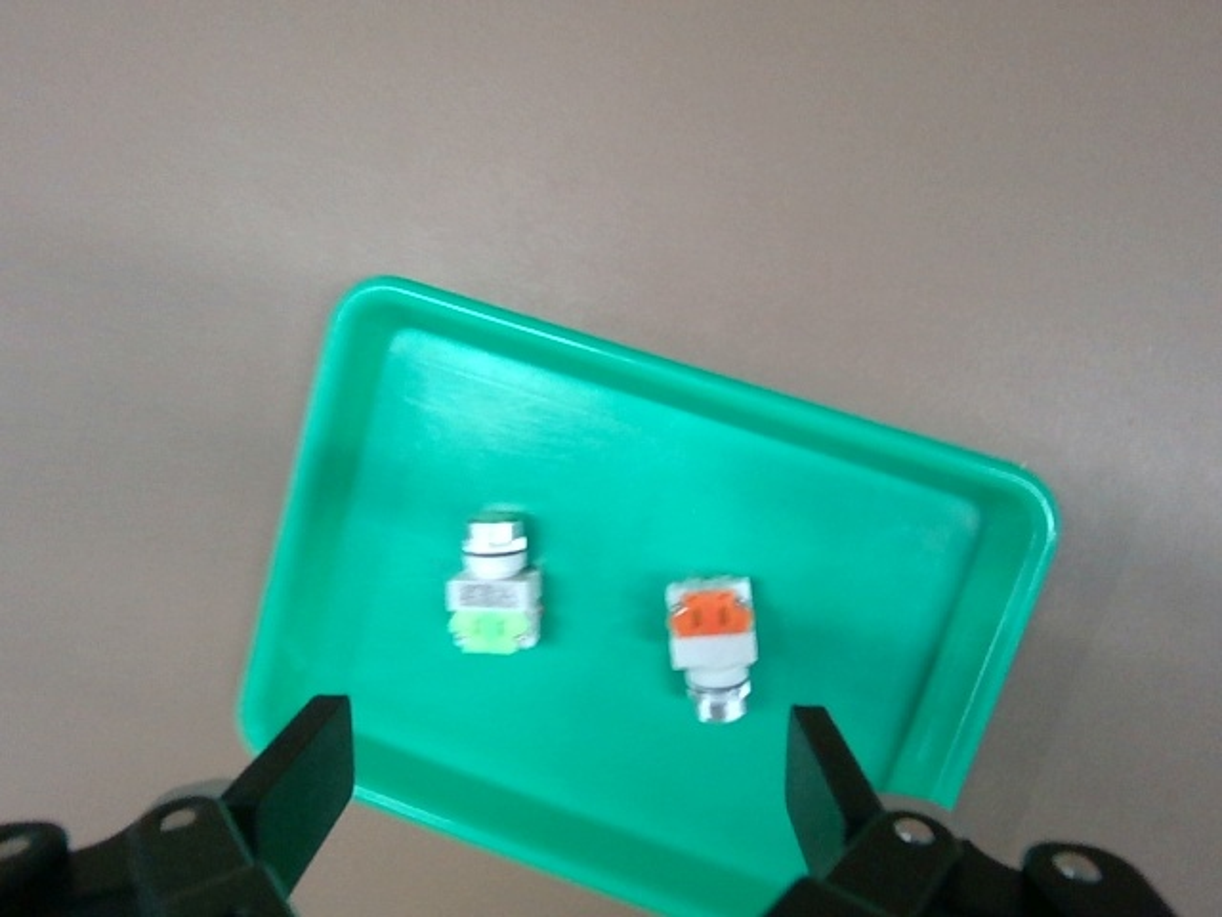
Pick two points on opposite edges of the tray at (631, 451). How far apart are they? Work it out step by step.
True span ~ 33.7 cm
Edges: (280, 521), (982, 733)
Apparent span = sqrt((982 - 280)**2 + (733 - 521)**2) = 733 px
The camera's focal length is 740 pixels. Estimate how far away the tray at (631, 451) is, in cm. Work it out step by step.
Depth = focal length * true span / apparent span = 740 * 33.7 / 733 = 34.0 cm
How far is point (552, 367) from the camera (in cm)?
35.0
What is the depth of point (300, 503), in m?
0.35
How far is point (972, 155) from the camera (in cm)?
32.2
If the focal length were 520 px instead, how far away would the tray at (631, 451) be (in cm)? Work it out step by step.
Depth = focal length * true span / apparent span = 520 * 33.7 / 733 = 23.9 cm
